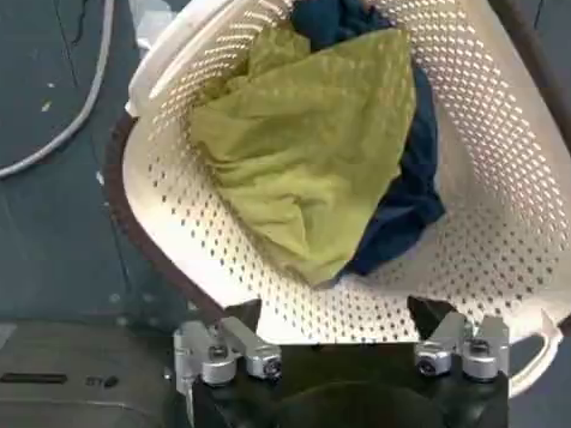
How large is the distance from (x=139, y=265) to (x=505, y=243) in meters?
0.520

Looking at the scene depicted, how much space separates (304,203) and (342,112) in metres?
0.109

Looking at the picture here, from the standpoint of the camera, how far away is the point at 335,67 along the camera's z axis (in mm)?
398

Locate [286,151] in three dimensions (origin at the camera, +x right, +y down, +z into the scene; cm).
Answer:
(0.1, -6.8, 43.1)

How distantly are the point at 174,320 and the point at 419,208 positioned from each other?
44.7cm

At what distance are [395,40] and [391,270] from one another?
0.947ft

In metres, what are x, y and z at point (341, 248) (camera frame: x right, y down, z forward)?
(0.066, 0.041, 0.461)

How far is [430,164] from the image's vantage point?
0.468 meters

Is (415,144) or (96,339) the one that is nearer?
(415,144)

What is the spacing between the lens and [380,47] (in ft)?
1.277

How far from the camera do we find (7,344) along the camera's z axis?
61.4cm

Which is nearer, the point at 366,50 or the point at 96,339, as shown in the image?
the point at 366,50

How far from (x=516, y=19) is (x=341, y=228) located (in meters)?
0.263

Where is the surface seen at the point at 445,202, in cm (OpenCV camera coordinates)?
(21.3, -1.6, 50.9)

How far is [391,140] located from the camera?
0.415 m

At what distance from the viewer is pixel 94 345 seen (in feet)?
2.047

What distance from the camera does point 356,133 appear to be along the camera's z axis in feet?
1.372

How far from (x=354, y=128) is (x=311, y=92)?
0.195 feet

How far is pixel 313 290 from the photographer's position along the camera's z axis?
50.5 cm

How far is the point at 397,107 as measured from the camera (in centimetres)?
40.4
